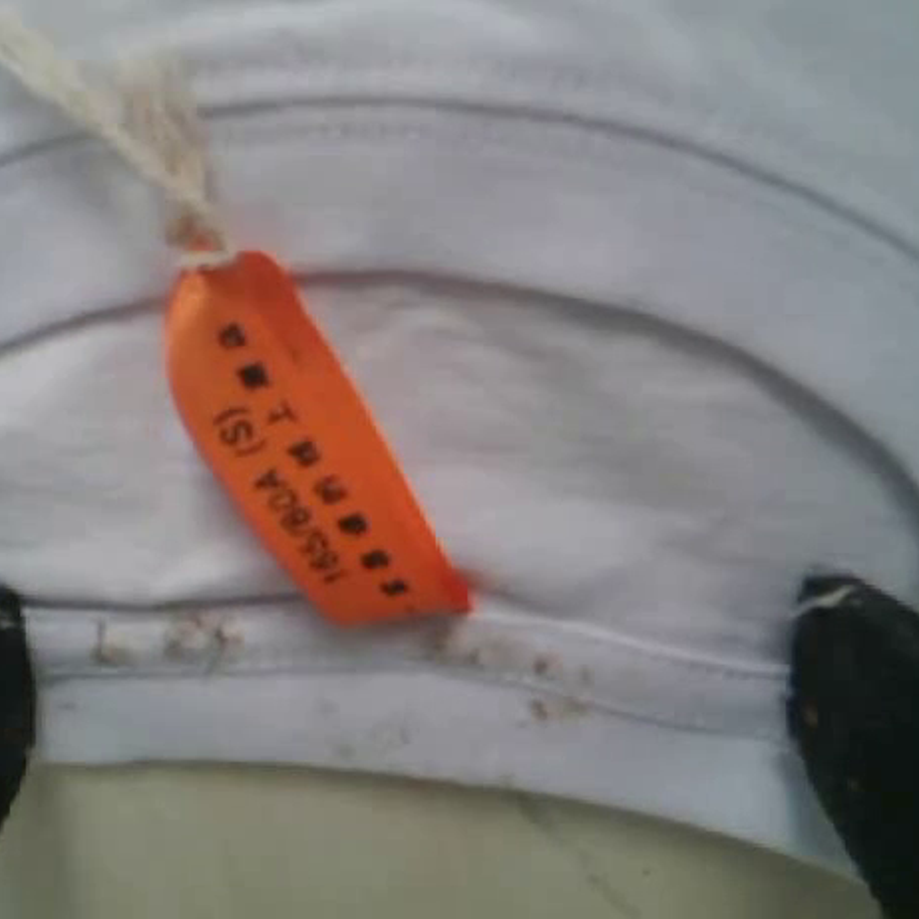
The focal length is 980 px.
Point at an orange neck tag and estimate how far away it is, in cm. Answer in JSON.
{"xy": [277, 420], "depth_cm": 9.6}
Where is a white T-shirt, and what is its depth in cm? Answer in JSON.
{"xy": [663, 247], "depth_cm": 10.1}
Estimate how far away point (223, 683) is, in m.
0.123
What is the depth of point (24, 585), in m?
0.116
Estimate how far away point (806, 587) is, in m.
0.117
